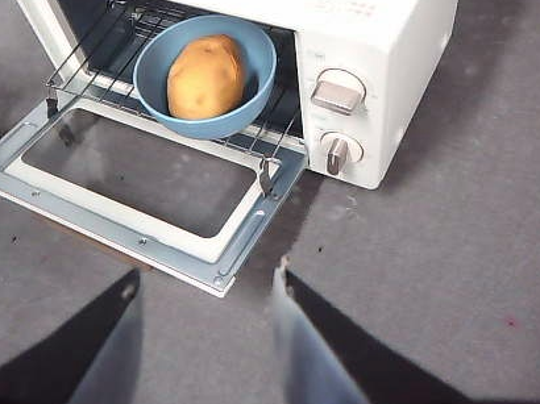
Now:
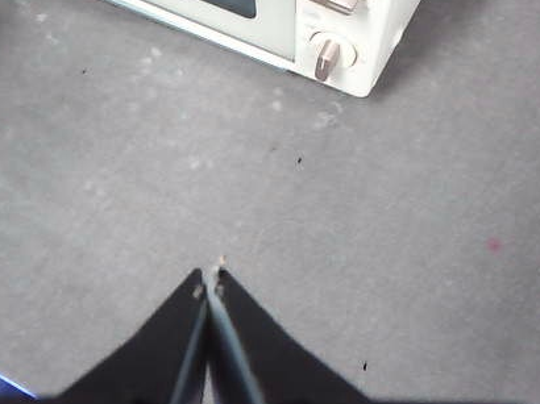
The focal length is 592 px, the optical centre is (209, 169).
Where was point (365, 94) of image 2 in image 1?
[375, 186]
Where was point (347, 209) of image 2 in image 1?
[367, 293]
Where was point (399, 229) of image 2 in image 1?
[419, 310]
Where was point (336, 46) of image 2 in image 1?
[343, 143]
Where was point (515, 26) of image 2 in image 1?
[508, 123]
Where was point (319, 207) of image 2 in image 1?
[341, 292]
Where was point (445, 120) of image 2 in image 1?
[453, 208]
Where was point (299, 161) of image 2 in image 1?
[320, 249]
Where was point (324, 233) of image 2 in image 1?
hidden
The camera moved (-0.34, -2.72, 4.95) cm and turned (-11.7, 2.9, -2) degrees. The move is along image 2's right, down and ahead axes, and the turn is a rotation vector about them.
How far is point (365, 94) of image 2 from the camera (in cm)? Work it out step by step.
Same point in image 1: (375, 186)
Lens distortion: small
With the camera's turn undone = (375, 186) rotated by (11.7, -2.9, 2) degrees = (347, 70)
Shift in y = 70 − 94 = -24 px
Pixels from centre = 70 − 169 = -99 px
Depth = (focal length × move down − pixels from centre × move ahead) / shift = (592 × (-2.72) − (-99) × 4.95) / (-24) = (-1610.24 − (-490.05)) / (-24) = -1120.19 / (-24) = 46.7 cm
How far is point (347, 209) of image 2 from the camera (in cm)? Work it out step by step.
Same point in image 1: (367, 293)
Lens distortion: small
With the camera's turn undone = (367, 293) rotated by (11.7, -2.9, 2) degrees = (330, 174)
Shift in y = 174 − 209 = -35 px
Pixels from centre = 174 − 169 = 5 px
Depth = (focal length × move down − pixels from centre × move ahead) / shift = (592 × (-2.72) − 5 × 4.95) / (-35) = (-1610.24 − 24.75) / (-35) = -1634.99 / (-35) = 46.7 cm
